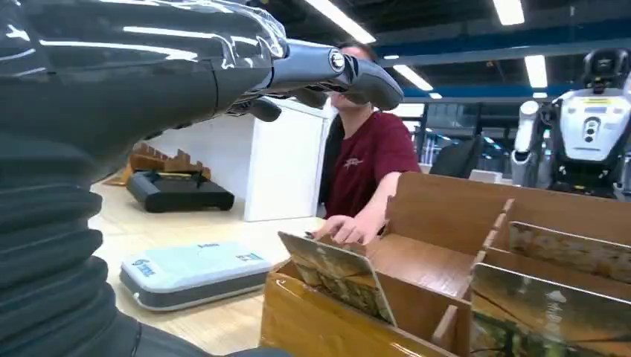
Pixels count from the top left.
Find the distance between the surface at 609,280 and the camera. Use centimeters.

14.5

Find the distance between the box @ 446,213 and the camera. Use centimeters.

26.5

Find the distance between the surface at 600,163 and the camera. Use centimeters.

145.1

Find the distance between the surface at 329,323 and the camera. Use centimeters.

15.8

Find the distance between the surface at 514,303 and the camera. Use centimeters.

11.3

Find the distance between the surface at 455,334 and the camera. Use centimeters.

14.8

